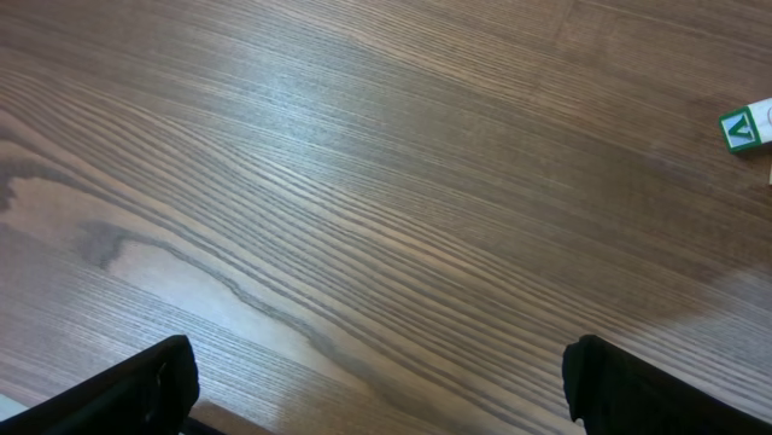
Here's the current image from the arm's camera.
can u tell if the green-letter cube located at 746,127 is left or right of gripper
Right
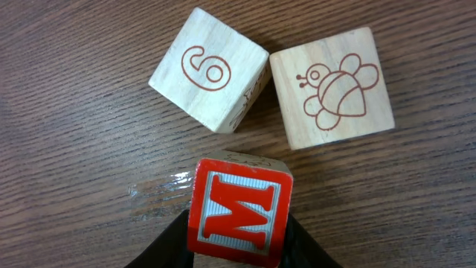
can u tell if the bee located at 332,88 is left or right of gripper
Right
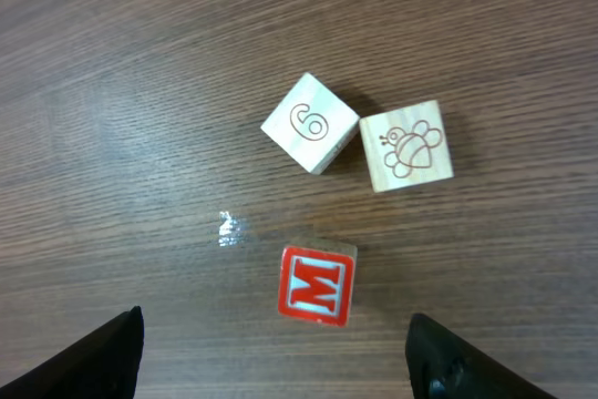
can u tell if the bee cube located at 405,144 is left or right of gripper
Right
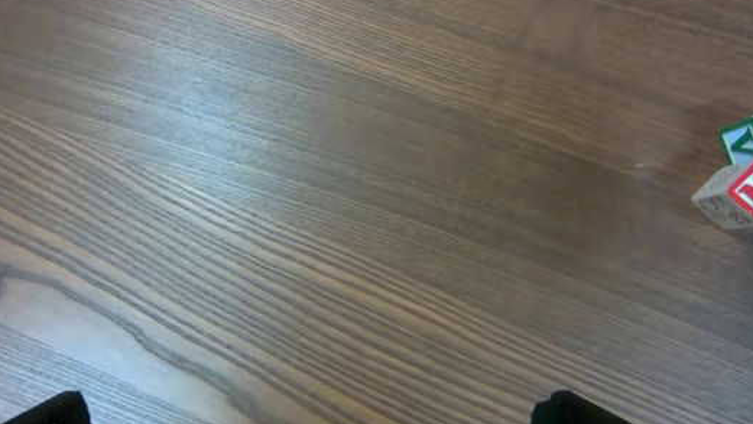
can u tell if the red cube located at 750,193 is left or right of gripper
Right
